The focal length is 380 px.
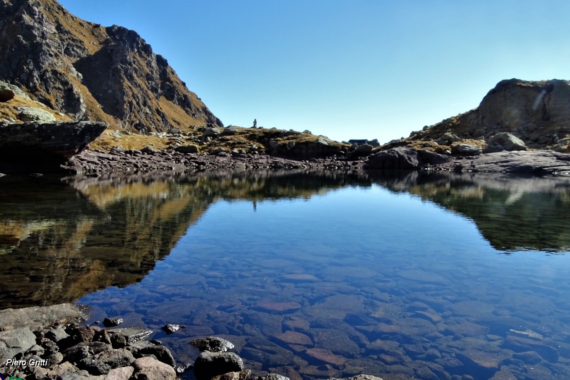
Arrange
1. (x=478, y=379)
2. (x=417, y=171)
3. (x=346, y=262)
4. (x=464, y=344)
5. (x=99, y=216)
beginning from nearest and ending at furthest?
(x=478, y=379) < (x=464, y=344) < (x=346, y=262) < (x=99, y=216) < (x=417, y=171)

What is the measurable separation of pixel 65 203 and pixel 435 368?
24774 mm

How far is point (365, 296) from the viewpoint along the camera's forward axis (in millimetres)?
10419

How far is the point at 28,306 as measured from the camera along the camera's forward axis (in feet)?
30.8

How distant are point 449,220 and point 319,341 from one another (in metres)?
16.9

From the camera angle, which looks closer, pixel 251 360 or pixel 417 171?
pixel 251 360

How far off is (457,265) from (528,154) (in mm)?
66580

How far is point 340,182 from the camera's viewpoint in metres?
49.0

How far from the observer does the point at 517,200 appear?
99.9ft

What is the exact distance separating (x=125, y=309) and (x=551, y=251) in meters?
15.9

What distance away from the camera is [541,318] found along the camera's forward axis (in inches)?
355

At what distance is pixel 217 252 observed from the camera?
14977mm

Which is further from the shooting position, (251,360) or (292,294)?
(292,294)

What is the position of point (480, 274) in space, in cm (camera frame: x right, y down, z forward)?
(642, 278, 1221)

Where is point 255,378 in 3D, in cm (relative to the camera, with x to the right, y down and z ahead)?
(-50, 321, 649)

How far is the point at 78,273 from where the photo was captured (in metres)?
11.9

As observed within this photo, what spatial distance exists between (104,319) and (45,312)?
137 cm

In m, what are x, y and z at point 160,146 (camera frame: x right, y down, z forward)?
(-24.04, -8.45, 73.83)

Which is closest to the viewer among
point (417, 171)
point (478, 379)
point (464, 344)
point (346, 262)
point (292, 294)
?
point (478, 379)

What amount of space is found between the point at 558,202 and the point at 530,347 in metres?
27.2

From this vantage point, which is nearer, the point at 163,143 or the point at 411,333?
the point at 411,333

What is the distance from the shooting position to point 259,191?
36.7m

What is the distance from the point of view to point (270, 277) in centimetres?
1196
